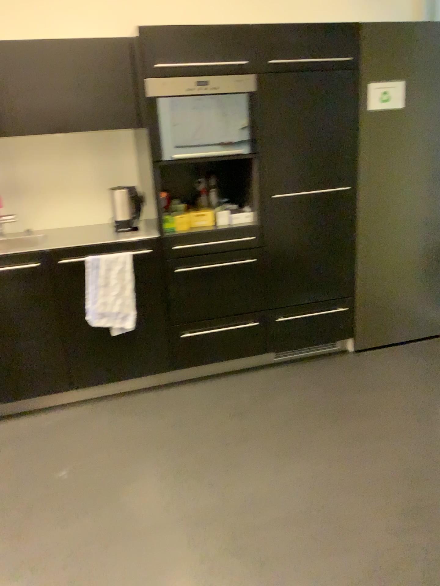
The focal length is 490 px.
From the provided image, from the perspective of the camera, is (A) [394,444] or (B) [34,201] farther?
(B) [34,201]

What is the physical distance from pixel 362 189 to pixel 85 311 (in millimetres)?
1703

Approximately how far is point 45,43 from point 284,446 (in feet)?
7.39

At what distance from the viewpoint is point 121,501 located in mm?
1957

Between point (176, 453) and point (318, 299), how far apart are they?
4.18 ft

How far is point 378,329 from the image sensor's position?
3.15 meters

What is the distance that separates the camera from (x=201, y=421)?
2.48m

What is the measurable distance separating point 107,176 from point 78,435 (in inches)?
59.7

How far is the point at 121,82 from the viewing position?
2.52 metres

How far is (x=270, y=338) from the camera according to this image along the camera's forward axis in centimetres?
294

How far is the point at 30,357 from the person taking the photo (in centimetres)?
253

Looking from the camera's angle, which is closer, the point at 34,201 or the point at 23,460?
the point at 23,460

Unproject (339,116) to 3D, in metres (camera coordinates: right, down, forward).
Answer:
(0.66, -0.93, 2.67)

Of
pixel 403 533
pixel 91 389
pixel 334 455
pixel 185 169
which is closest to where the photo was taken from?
pixel 403 533

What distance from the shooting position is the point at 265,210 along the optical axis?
270 centimetres

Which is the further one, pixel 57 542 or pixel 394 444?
pixel 394 444

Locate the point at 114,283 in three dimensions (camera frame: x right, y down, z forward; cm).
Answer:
(-54, -1, 252)

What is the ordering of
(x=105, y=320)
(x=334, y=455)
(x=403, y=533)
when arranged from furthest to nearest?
(x=105, y=320) → (x=334, y=455) → (x=403, y=533)

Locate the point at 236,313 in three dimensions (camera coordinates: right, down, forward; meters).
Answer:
(0.10, 0.16, 2.82)

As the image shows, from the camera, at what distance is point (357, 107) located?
268 cm

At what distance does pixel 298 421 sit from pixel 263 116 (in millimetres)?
1570

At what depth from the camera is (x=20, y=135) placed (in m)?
2.50

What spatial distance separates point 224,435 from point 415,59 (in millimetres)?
2264
